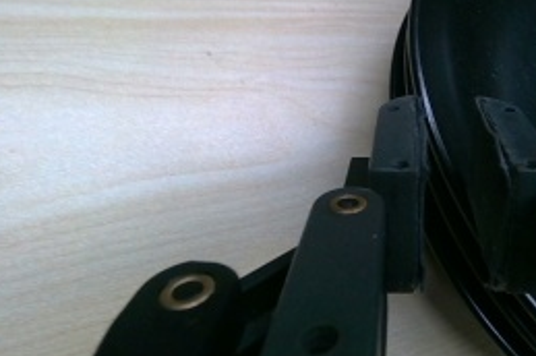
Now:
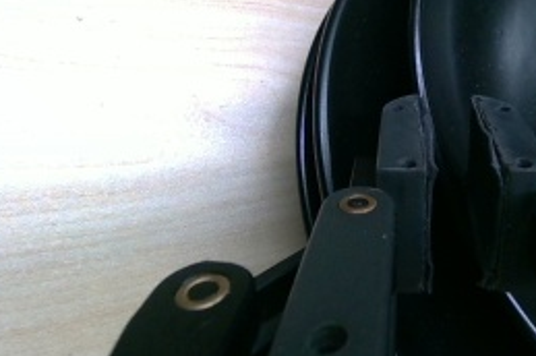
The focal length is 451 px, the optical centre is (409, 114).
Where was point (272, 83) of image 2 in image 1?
[358, 91]
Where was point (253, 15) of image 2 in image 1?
[334, 36]
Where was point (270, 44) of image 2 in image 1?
[351, 58]
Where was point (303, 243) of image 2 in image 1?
hidden
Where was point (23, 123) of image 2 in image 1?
[187, 137]
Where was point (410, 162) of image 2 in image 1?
on the gripper
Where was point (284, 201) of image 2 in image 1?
hidden
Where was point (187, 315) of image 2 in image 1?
on the gripper
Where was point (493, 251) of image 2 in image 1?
on the gripper
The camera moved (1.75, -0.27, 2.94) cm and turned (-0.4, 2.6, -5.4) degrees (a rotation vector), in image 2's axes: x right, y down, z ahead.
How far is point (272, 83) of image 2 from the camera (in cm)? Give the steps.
Match in image 1: (358, 91)
Lens distortion: small
With the camera's turn undone = (358, 91) rotated by (0.4, -2.6, 5.4) degrees = (340, 82)
Disparity in x = 340 - 272 = 68 px
Pixels from centre = 340 - 409 = -69 px
Depth = (focal length * move right - pixels from centre * move ahead) / disparity = (451 * 1.75 - (-69) * 2.94) / 68 = (789.25 - (-202.86)) / 68 = 992.11 / 68 = 14.6 cm
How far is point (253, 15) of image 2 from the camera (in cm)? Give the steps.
Match in image 1: (334, 36)
Lens distortion: small
With the camera's turn undone = (334, 36) rotated by (0.4, -2.6, 5.4) degrees = (321, 24)
Disparity in x = 321 - 253 = 68 px
Pixels from centre = 321 - 409 = -88 px
Depth = (focal length * move right - pixels from centre * move ahead) / disparity = (451 * 1.75 - (-88) * 2.94) / 68 = (789.25 - (-258.72)) / 68 = 1047.97 / 68 = 15.4 cm
